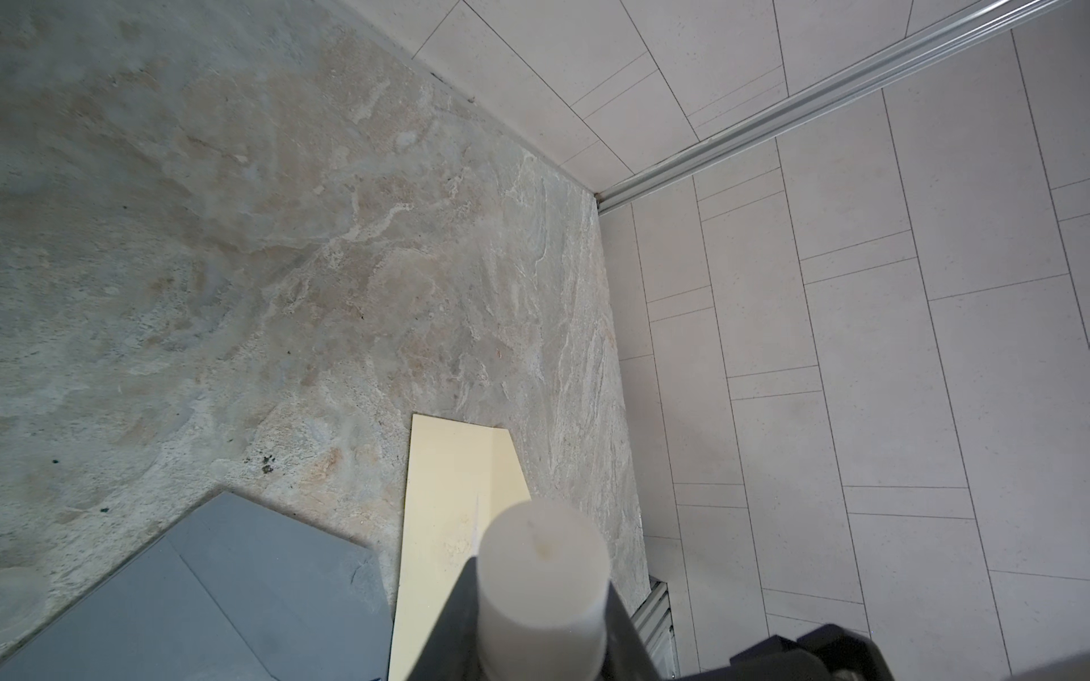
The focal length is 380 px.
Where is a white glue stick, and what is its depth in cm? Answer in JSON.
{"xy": [543, 559], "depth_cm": 6.5}
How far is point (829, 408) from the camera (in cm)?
59.2
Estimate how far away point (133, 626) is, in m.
0.20
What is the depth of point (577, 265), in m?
0.66
